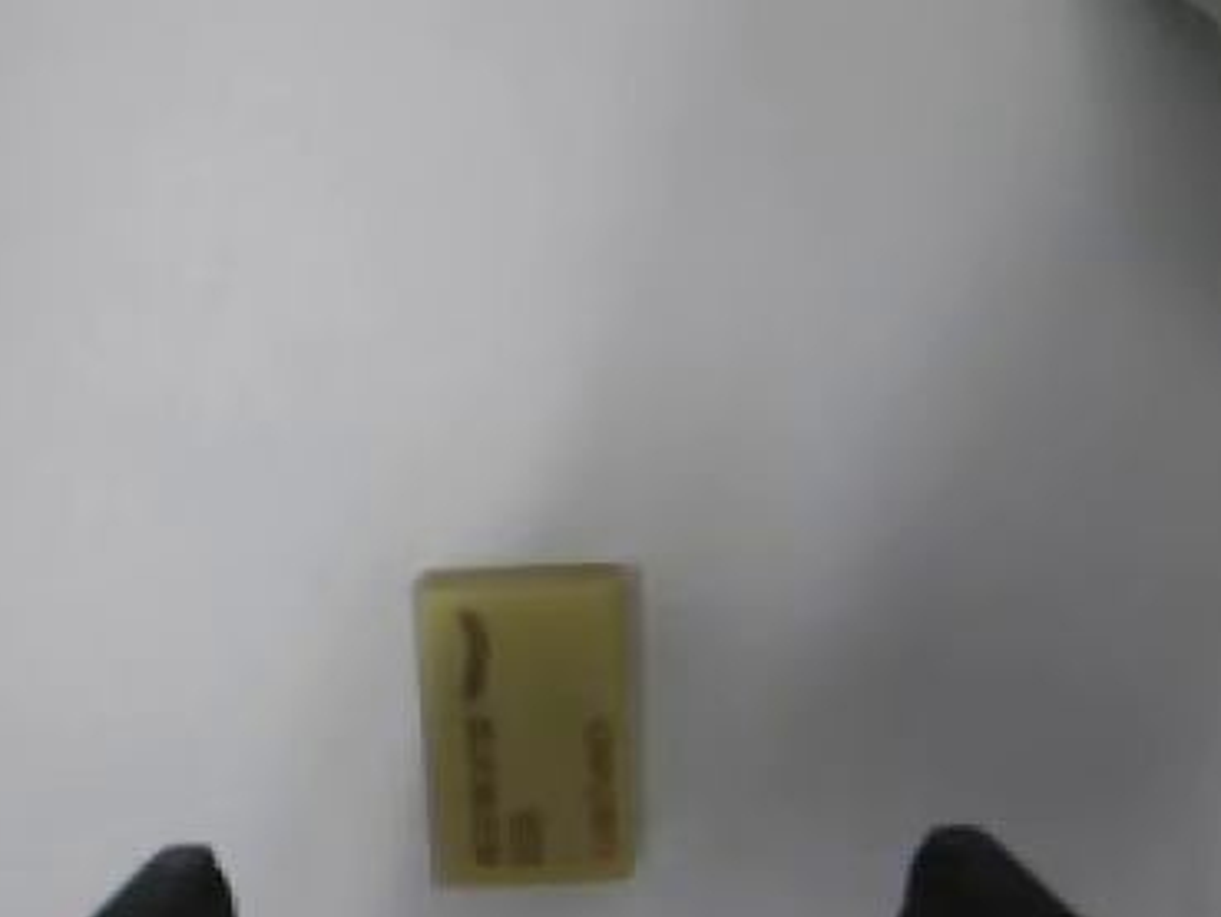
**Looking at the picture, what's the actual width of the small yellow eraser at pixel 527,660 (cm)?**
2.0cm

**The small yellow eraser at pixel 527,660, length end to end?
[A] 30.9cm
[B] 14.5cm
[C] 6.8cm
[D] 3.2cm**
D

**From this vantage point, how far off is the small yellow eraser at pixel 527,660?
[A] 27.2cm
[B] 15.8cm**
B

